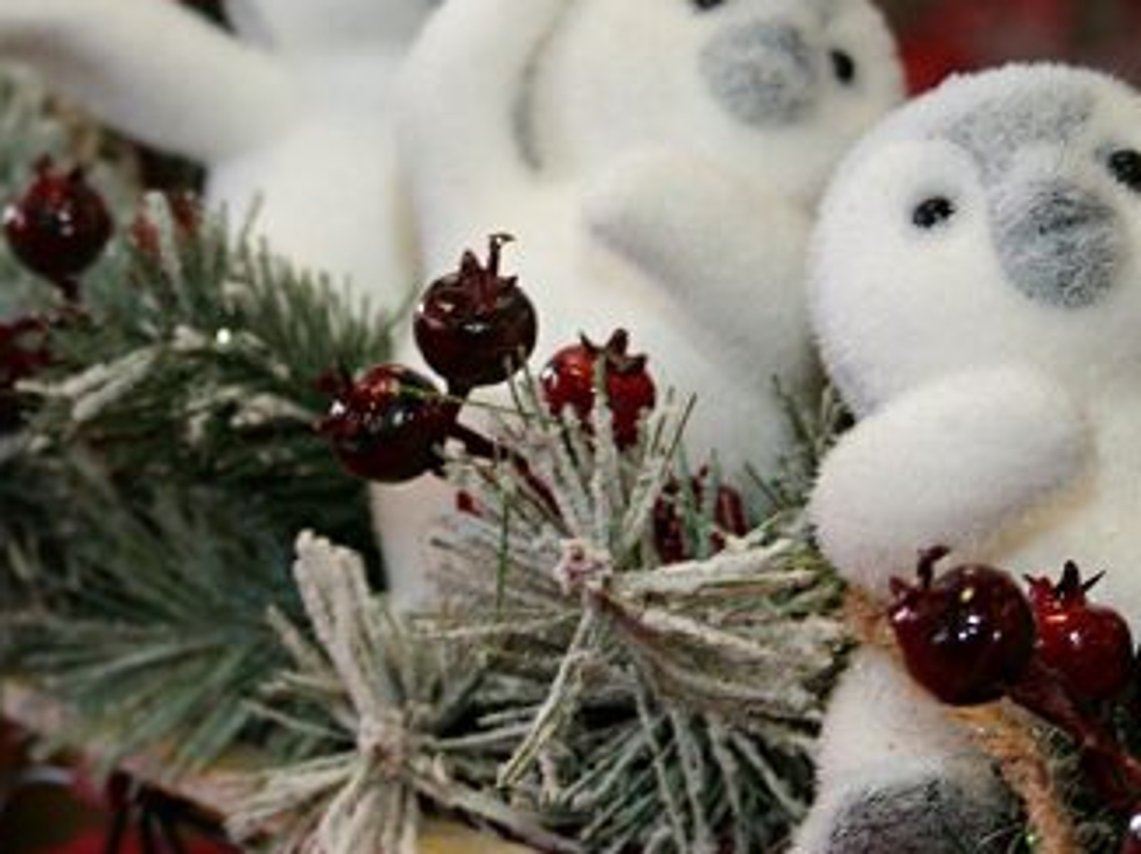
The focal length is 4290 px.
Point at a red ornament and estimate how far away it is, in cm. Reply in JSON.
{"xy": [477, 323], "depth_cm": 72.2}
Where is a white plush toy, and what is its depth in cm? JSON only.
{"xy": [1051, 435], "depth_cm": 69.5}
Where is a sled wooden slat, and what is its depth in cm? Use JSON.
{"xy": [439, 845], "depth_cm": 74.0}
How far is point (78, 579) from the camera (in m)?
0.84
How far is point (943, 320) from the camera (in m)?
0.72
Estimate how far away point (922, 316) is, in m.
0.72
